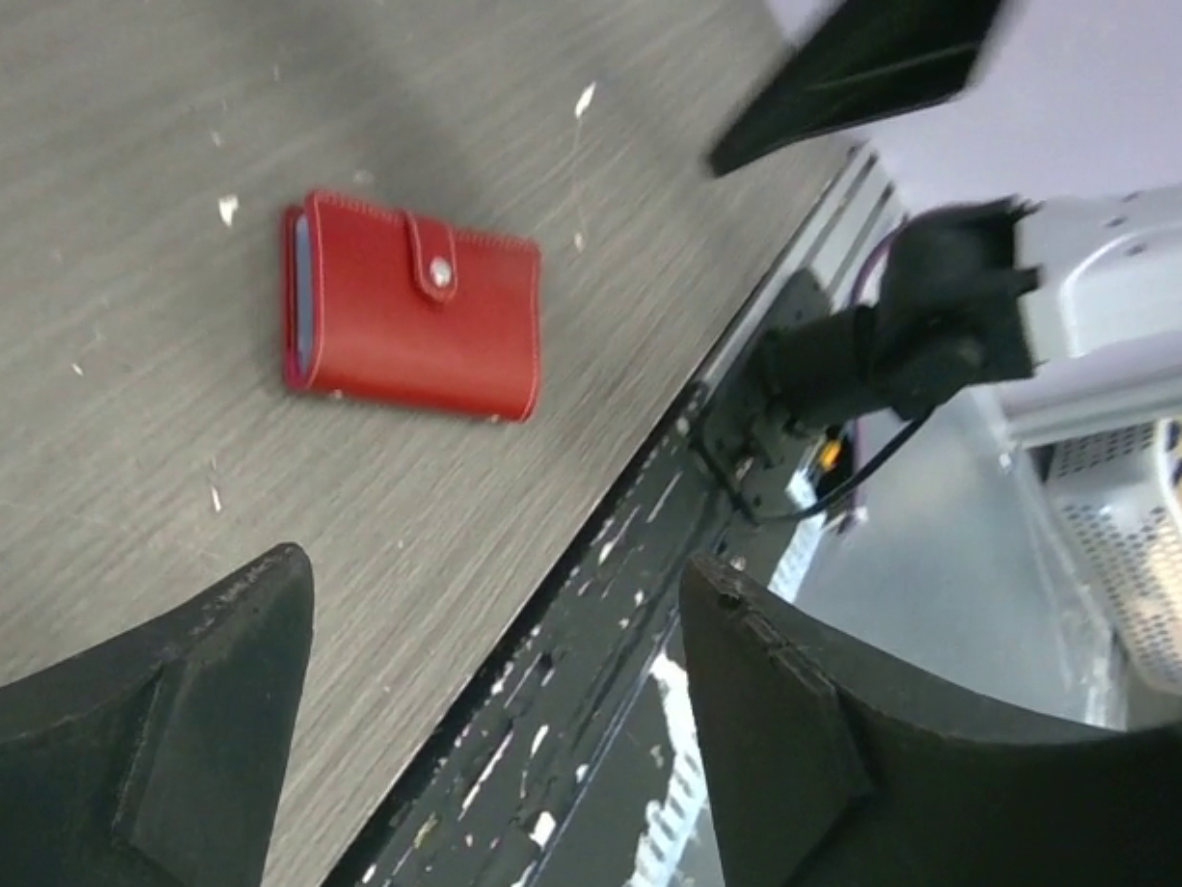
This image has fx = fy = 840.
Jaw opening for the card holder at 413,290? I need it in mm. Around 74 millimetres across.
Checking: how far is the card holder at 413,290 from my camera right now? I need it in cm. Roughly 31.3 centimetres from the viewpoint.
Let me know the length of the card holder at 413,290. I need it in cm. My estimate is 10.5 centimetres.
